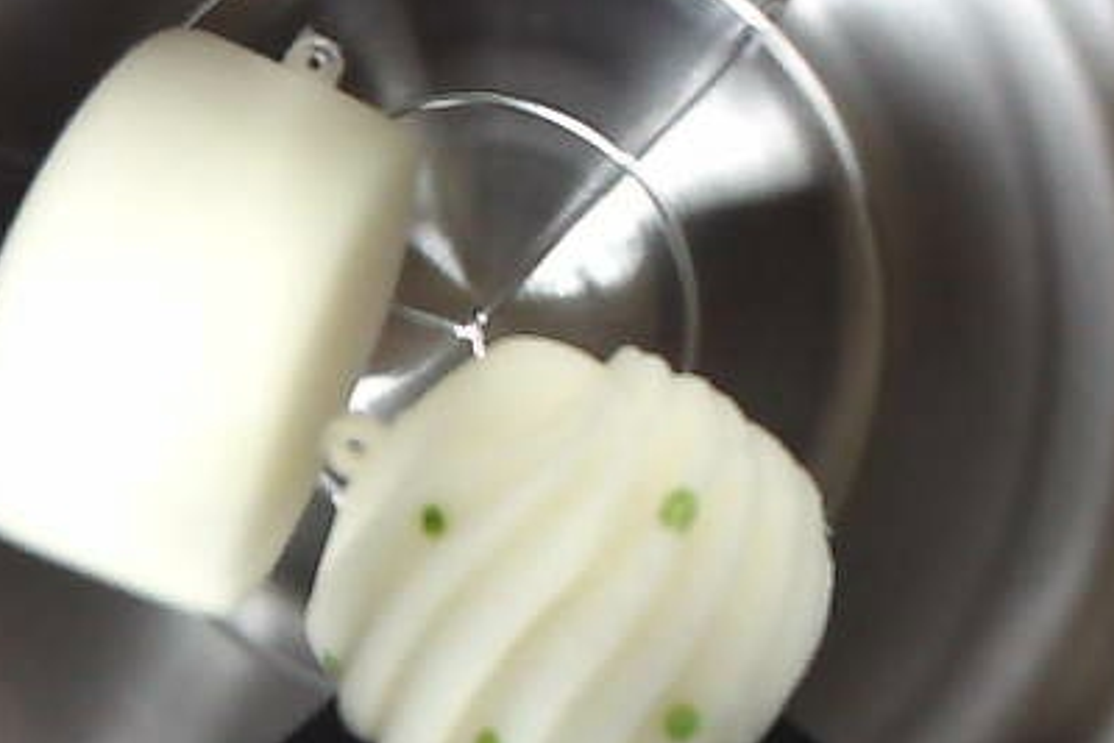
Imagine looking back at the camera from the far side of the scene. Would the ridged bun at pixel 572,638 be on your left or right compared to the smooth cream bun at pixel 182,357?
Left.
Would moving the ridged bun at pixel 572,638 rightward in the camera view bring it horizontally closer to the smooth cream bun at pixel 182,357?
No.
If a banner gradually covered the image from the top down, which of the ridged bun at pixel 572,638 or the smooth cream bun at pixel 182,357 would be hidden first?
The smooth cream bun.
